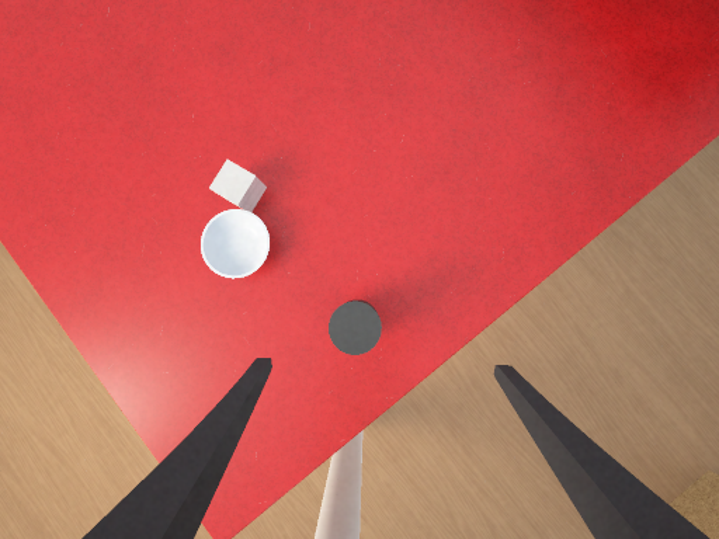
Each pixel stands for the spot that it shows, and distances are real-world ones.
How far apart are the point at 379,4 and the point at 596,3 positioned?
0.890ft

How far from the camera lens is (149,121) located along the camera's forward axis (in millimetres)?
394

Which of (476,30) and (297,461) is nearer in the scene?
(297,461)

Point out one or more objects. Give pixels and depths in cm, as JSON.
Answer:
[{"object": "cylinder", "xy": [354, 327], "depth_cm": 29.4}, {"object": "bowl", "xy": [235, 243], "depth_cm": 37.6}, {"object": "cube", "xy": [238, 185], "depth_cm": 34.5}]

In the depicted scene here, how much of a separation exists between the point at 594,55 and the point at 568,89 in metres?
0.055

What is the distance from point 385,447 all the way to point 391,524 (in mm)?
295

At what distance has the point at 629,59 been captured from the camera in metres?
0.384

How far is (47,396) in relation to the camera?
4.266 feet

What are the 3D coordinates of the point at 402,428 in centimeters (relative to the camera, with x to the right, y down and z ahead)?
(17.3, 64.4, 125.6)

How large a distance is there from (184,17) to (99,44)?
11.6cm

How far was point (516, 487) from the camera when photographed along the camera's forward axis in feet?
4.032

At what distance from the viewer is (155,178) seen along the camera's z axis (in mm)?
388

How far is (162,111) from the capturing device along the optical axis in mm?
394

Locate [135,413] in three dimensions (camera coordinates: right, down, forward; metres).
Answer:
(-0.265, 0.170, 0.368)

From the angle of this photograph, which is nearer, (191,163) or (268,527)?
(191,163)

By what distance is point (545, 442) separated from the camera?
0.298 ft

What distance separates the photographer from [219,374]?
0.369 meters

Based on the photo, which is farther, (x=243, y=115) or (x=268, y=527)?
(x=268, y=527)
